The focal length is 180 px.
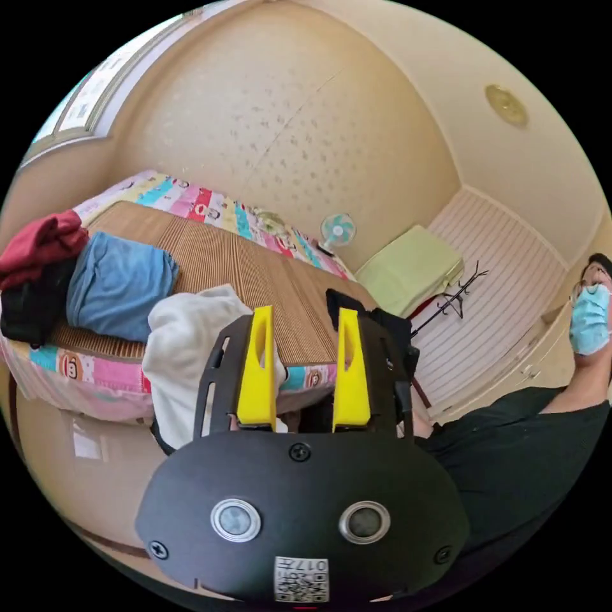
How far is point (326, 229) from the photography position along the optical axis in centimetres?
166.5

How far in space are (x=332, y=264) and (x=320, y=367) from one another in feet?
4.01

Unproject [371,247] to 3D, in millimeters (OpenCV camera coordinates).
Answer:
(870, -872, 2254)

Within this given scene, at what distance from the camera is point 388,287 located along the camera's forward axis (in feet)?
7.12

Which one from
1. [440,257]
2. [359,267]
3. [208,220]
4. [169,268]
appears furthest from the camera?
[359,267]

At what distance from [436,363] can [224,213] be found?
110.72 inches

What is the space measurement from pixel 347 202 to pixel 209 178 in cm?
137.4

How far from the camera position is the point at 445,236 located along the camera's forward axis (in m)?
2.03

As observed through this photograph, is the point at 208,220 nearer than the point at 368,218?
Yes

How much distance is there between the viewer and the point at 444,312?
1.97 m

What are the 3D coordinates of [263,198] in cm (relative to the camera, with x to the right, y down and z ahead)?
(-39.9, -102.8, 142.7)

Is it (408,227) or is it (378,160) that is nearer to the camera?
(378,160)

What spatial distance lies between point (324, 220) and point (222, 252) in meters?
1.23

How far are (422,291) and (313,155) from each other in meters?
1.88

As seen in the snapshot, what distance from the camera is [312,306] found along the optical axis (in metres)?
0.86

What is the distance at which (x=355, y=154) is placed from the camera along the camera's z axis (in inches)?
52.27

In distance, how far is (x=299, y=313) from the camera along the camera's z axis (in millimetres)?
753

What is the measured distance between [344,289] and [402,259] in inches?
54.13

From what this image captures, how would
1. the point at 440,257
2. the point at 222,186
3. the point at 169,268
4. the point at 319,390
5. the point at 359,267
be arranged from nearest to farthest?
the point at 169,268 < the point at 319,390 < the point at 222,186 < the point at 440,257 < the point at 359,267

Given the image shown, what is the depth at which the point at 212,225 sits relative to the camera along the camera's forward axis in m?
0.83

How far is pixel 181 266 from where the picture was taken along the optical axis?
519 millimetres

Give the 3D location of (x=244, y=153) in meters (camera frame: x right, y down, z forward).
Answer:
(-0.516, -1.293, 1.086)

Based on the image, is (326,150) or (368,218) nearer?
(326,150)
